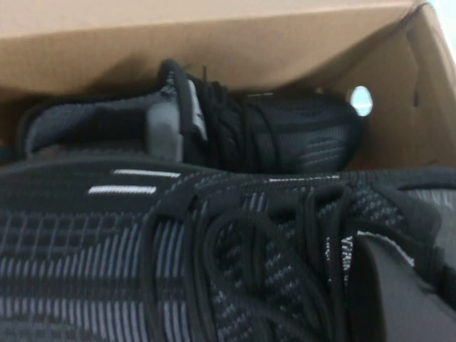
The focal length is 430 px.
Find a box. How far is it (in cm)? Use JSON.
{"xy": [75, 46], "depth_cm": 22.0}
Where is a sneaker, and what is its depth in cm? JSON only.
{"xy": [187, 121], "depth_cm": 20.9}
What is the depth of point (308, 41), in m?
0.271
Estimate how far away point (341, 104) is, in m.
0.318
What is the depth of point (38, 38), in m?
0.208
